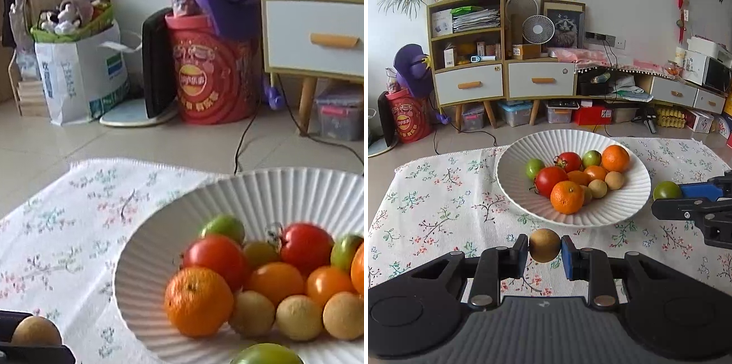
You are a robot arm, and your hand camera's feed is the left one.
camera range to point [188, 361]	219 millimeters.
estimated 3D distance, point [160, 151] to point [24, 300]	1000 millimeters.
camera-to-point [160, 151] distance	1324 millimeters.
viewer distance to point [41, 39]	1539 millimeters.
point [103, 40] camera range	1551 millimeters.
